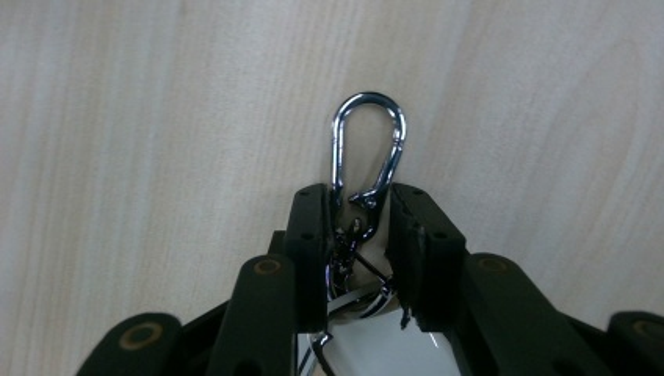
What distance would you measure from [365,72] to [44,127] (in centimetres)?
10.2

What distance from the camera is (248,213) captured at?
111 millimetres

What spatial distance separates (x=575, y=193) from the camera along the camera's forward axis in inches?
4.26

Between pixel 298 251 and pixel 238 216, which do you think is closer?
pixel 298 251

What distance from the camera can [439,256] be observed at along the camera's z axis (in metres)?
0.070

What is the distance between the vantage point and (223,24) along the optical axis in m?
0.099

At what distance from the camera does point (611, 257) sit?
0.112 meters

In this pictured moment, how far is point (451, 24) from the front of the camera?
99mm

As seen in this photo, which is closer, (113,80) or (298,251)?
(298,251)

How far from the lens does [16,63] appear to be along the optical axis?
0.335 ft

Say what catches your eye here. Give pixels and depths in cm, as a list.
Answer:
- shiny silver clip [370, 148]: 10.6 cm

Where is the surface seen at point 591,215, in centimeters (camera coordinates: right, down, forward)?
(8.4, 0.9, 11.0)

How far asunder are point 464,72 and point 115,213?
0.392 feet

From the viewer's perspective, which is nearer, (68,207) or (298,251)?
(298,251)

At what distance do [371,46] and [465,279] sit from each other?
0.070 metres

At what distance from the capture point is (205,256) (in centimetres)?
11.4

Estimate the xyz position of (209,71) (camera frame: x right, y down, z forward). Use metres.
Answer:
(-0.037, -0.035, 0.102)

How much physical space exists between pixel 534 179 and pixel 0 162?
0.171 metres
